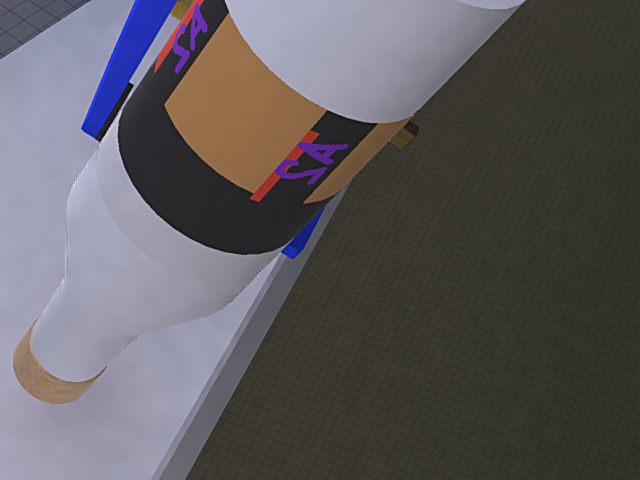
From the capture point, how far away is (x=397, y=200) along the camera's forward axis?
155.7 cm

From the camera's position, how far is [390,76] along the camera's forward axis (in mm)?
231

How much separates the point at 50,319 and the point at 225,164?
0.408ft

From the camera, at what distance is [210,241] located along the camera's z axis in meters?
0.278

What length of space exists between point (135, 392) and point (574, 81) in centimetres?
141.2

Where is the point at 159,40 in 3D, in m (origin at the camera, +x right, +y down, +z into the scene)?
(-0.081, -0.101, 0.535)

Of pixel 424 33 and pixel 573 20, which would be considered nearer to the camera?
pixel 424 33

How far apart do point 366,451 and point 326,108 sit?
1111mm

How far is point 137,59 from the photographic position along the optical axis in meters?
0.319

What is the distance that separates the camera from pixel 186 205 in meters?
0.270

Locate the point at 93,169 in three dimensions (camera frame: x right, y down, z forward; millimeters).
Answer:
(-63, -20, 296)

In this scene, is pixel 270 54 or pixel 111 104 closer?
pixel 270 54

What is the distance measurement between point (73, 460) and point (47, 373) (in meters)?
0.045

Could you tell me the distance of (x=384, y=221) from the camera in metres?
1.534

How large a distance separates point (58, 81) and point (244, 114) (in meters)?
0.298

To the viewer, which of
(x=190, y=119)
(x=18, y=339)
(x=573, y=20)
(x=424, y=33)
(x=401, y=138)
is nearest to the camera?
(x=424, y=33)

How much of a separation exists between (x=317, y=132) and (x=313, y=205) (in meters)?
0.034

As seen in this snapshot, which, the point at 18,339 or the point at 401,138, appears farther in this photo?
the point at 18,339

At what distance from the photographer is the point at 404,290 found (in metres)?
1.457

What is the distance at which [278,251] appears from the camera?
0.975ft

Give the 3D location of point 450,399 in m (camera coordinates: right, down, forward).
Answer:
(0.166, 0.203, 1.350)

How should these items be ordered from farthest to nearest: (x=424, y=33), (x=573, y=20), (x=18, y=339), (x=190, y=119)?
(x=573, y=20)
(x=18, y=339)
(x=190, y=119)
(x=424, y=33)

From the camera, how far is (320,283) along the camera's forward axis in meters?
1.469
